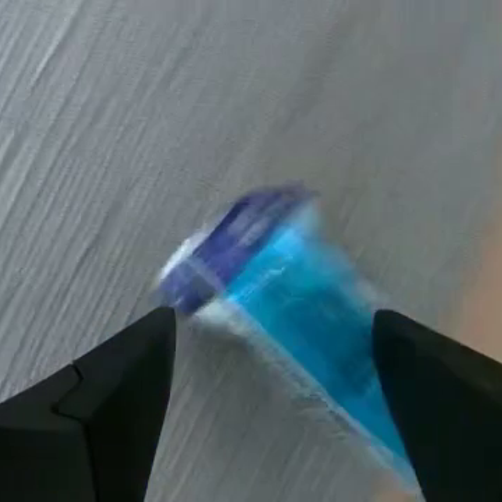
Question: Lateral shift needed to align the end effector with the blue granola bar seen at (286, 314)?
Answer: right by 1mm

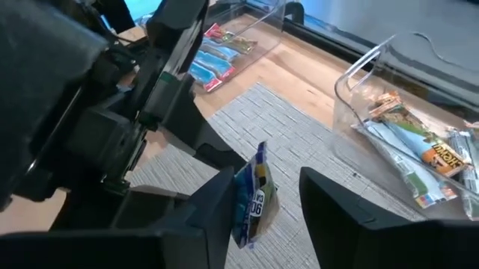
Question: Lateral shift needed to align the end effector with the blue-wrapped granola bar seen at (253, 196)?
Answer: left by 7mm

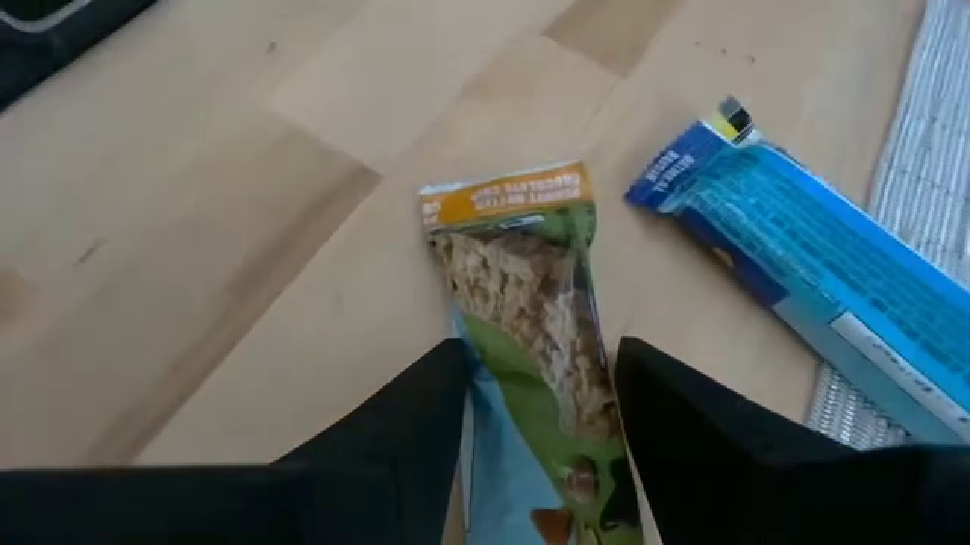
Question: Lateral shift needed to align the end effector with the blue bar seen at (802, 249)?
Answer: right by 62mm

